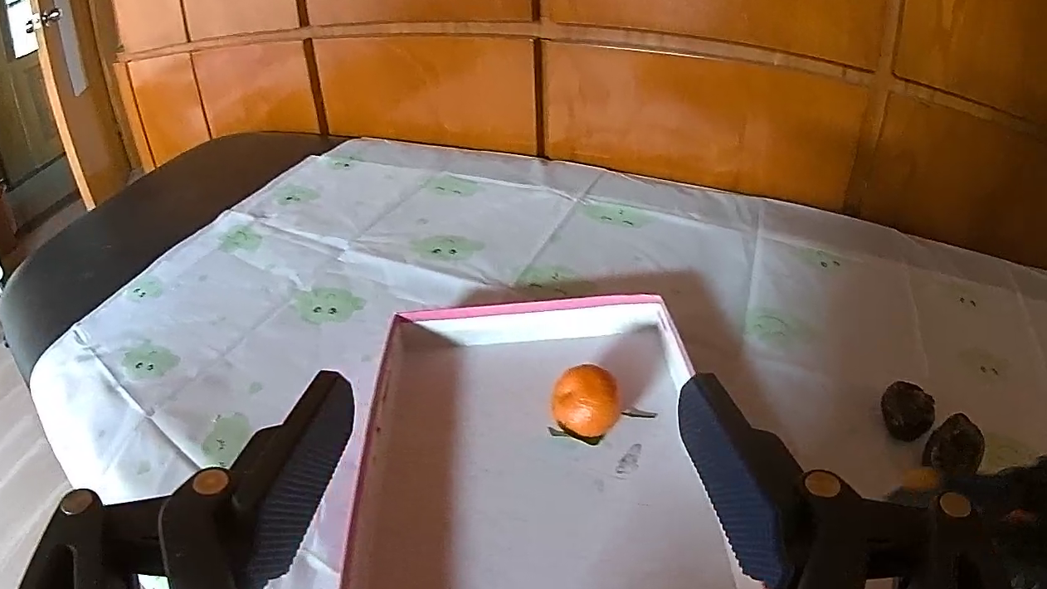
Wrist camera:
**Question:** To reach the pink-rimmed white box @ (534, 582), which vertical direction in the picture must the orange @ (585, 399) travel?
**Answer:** down

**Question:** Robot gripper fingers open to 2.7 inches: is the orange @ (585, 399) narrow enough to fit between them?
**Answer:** yes

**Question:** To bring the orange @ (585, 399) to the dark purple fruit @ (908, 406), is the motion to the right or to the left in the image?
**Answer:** right

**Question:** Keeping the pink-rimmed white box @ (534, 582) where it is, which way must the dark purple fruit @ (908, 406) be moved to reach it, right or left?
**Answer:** left

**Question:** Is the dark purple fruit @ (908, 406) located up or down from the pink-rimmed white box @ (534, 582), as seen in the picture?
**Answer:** up

